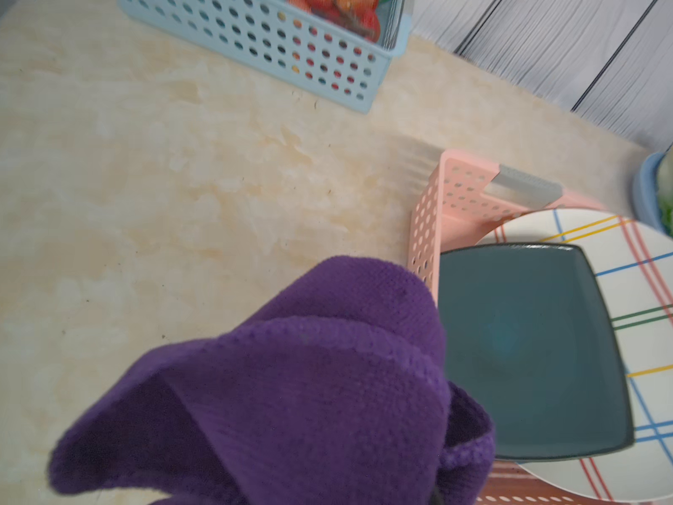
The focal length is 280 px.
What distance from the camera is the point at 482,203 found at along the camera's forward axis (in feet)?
0.951

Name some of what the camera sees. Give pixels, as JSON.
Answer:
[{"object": "purple cloth", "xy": [303, 371]}]

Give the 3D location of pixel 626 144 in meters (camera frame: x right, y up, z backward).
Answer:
(0.517, 0.181, -0.458)

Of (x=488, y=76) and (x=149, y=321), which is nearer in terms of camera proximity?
(x=149, y=321)

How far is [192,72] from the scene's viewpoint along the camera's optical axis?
31.2 centimetres

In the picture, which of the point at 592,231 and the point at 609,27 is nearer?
the point at 592,231

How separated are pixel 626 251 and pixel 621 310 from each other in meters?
0.053

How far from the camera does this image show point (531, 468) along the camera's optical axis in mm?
216

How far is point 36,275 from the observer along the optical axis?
0.769 ft

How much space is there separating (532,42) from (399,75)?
8.42 inches

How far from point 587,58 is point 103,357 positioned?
0.675m

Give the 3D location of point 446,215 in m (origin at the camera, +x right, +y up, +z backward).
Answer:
(0.129, 0.040, -0.318)

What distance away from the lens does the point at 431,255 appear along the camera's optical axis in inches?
8.89

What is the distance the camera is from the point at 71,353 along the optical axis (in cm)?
22.3

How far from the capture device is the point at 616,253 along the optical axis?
0.810 ft

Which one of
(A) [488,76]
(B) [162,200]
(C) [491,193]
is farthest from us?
(A) [488,76]

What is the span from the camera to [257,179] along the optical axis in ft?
0.963

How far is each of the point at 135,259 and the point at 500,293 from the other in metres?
0.328
